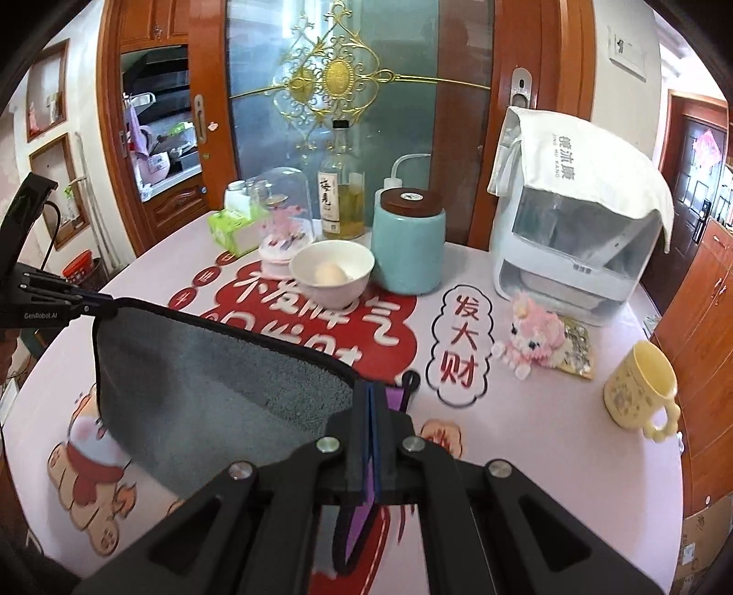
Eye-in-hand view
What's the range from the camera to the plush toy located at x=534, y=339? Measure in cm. About 27.8cm.
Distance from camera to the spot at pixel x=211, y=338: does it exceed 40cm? no
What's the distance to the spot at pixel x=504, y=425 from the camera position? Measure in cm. Approximately 26.0cm.
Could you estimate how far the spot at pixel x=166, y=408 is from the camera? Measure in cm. Estimated at 20.5cm.
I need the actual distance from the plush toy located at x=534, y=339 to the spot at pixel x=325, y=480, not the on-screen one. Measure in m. They're about 0.291m apart.
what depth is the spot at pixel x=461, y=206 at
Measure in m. Close to 0.518m.
